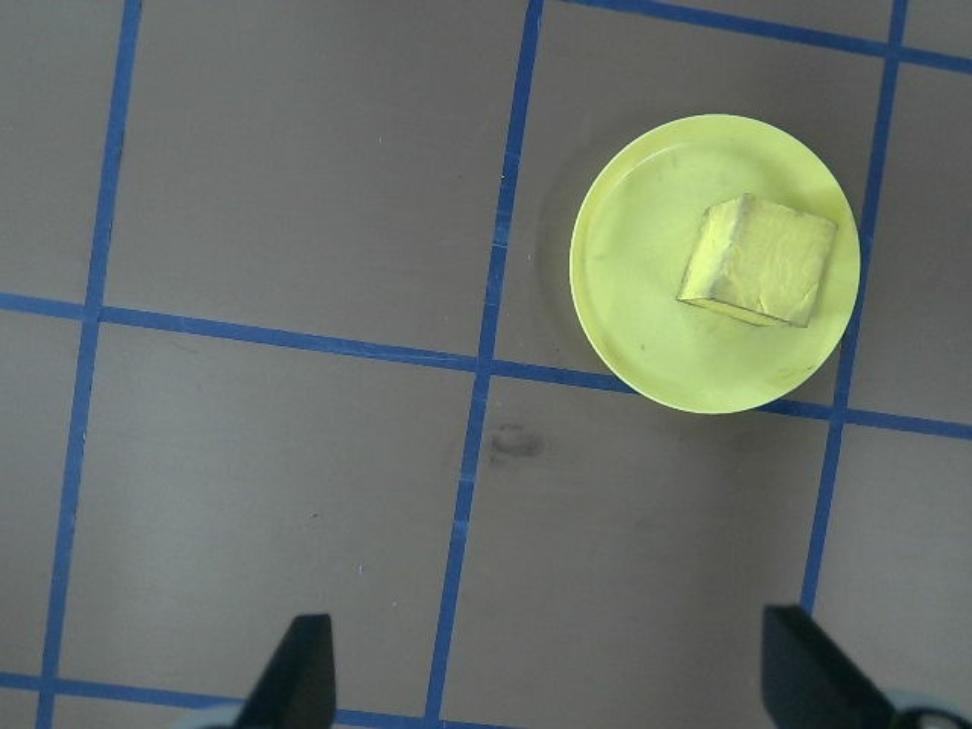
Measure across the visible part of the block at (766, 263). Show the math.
Physical size: about 7.5 cm
Edges: (697, 242), (819, 280)
Size in the image = sqrt((819 - 697)^2 + (280 - 242)^2) = 128 px
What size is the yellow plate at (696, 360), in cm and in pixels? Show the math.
Physical size: about 18.5 cm
Edges: (610, 367), (819, 159)
Size in the image = sqrt((819 - 610)^2 + (367 - 159)^2) = 295 px
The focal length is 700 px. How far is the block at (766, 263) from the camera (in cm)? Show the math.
Depth = focal length * physical size / size in the image = 700 * 7.5 / 128 = 41.0 cm
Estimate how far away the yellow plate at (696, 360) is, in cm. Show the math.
Depth = focal length * physical size / size in the image = 700 * 18.5 / 295 = 43.9 cm
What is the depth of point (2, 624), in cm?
43.9
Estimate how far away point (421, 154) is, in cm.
44.2
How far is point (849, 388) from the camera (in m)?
0.467
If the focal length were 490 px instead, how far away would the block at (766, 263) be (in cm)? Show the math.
Depth = focal length * physical size / size in the image = 490 * 7.5 / 128 = 28.7 cm
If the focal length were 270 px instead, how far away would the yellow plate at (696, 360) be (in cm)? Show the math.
Depth = focal length * physical size / size in the image = 270 * 18.5 / 295 = 16.9 cm
